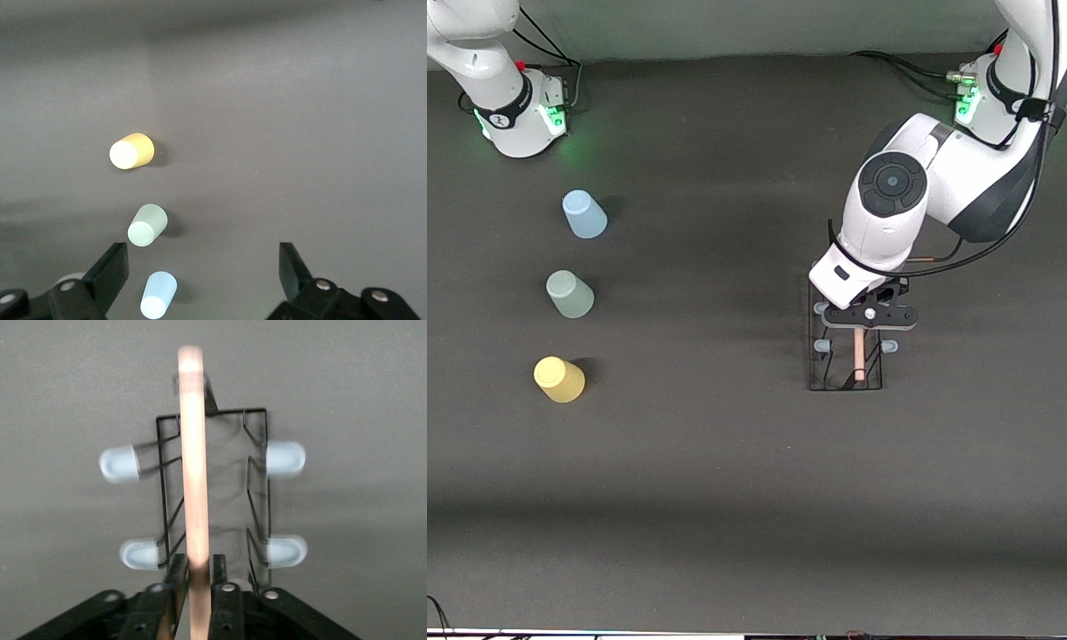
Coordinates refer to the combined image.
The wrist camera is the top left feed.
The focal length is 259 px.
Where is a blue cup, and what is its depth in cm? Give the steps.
Pixel: (158, 294)
Edges: (144, 290), (171, 300)
Span in pixels = √((171 − 144)² + (300 − 290)²) = 29 px
True span ≈ 6.6 cm
Depth = focal length × true span ÷ span in pixels = 259 × 6.6 ÷ 29 = 58.9 cm
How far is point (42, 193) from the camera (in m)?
0.62
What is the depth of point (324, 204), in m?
0.60
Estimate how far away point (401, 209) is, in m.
0.60
